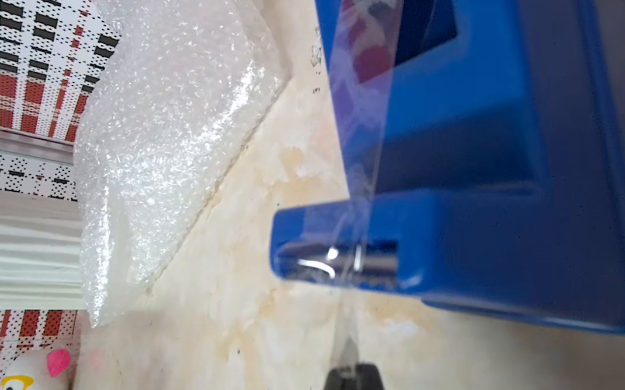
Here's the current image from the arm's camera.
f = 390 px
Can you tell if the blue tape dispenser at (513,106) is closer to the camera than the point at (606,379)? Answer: yes
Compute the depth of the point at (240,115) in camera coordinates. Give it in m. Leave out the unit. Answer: 0.25
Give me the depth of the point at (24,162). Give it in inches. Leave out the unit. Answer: 31
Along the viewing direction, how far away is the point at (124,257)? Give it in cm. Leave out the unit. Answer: 36
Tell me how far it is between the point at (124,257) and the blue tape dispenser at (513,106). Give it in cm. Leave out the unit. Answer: 37
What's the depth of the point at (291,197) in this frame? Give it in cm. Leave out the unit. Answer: 22
